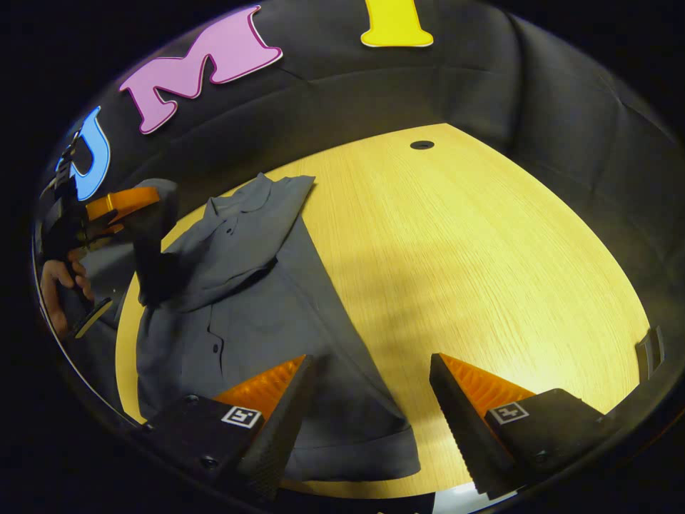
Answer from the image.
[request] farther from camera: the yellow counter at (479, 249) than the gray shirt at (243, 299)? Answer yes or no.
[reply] no
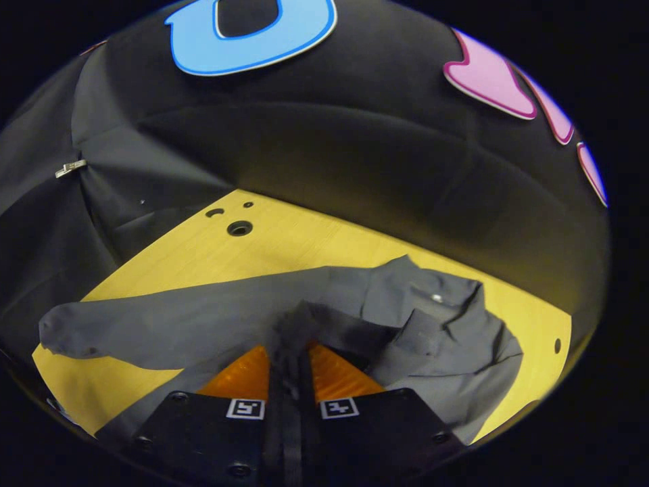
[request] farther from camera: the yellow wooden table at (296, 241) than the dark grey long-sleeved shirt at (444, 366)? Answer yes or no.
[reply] yes
